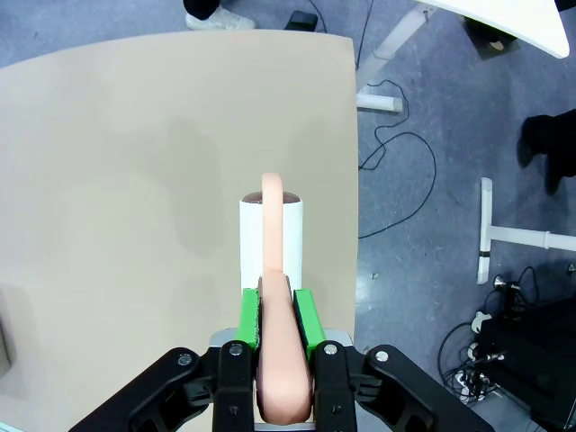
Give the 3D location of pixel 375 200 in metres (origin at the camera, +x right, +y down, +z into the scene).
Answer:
(0.363, -0.092, 1.327)

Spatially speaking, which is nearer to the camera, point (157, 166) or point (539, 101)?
point (157, 166)

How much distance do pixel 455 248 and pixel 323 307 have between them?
1.24 metres

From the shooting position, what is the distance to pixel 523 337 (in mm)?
1056

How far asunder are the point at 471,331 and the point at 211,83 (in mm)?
1632

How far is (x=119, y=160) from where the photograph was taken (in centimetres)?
34.7

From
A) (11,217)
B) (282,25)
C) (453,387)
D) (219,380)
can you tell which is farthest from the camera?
(453,387)

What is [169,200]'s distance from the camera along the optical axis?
35.6 cm

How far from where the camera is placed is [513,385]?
3.304 feet

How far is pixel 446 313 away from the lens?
1388 mm

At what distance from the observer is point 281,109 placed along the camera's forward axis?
14.33 inches

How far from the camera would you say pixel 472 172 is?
4.513 feet

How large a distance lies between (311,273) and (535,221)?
1.71 meters

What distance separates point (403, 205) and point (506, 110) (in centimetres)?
84.8

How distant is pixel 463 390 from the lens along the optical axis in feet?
4.46

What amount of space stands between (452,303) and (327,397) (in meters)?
1.55

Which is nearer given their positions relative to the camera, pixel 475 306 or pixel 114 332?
pixel 114 332

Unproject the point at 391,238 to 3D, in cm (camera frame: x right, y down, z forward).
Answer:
(43.9, 6.7, 134.1)

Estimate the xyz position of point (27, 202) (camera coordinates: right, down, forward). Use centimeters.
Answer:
(-35.0, -2.7, 33.5)

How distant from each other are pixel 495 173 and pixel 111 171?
163.6cm

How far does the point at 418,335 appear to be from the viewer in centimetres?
137.6

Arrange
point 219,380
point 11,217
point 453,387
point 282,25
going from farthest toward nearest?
point 453,387 → point 282,25 → point 11,217 → point 219,380

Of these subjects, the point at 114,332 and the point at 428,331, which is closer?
the point at 114,332
